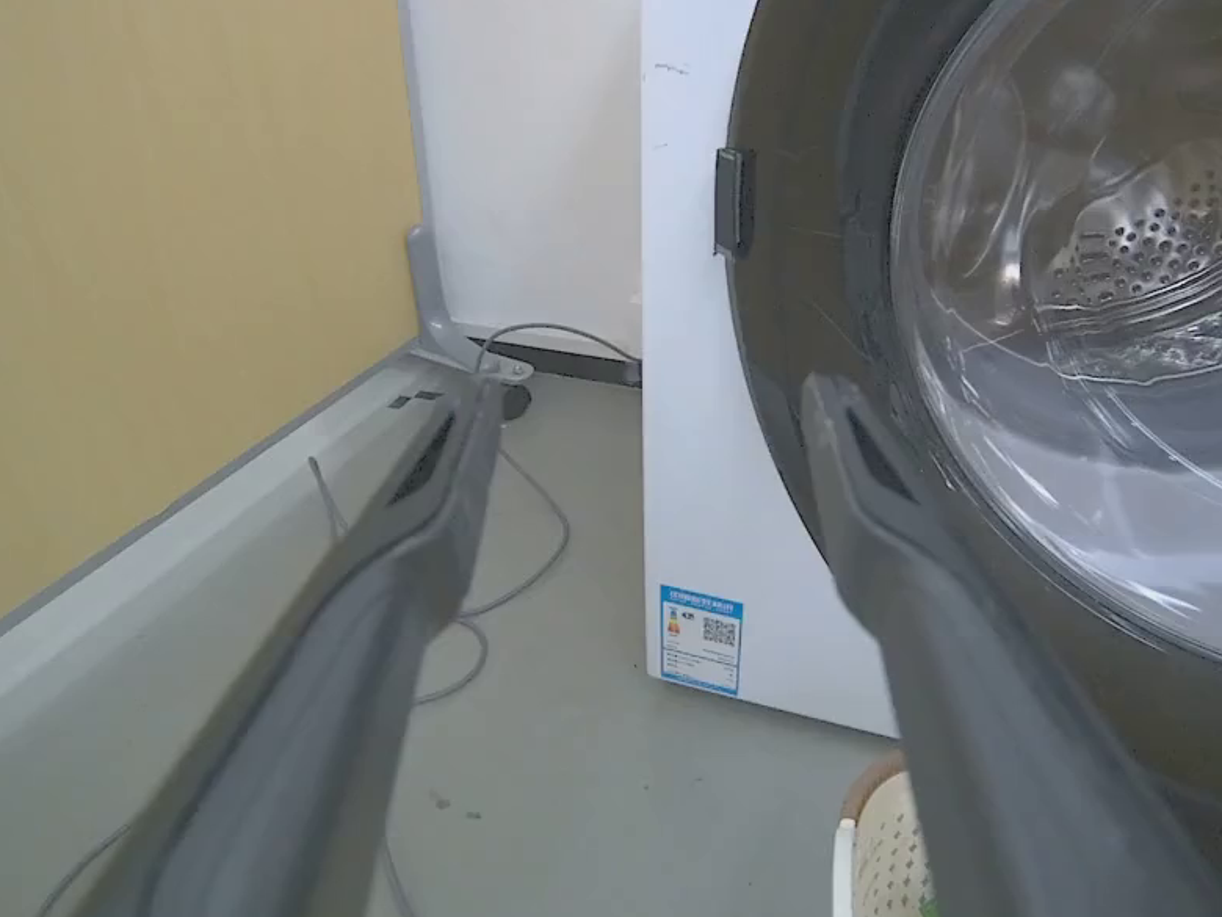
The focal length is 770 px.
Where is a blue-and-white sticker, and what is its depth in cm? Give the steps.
Location: (697, 618)
Opposite edges: (659, 637), (739, 643)
Size in pixels = √((739 - 659)² + (643 - 637)²) = 80 px
True size ≈ 6.8 cm
Distance from the camera = focal length · true size / size in pixels = 770 · 6.8 / 80 = 65.5 cm
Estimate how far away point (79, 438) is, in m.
0.721
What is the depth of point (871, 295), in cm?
45.2
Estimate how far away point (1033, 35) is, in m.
0.386
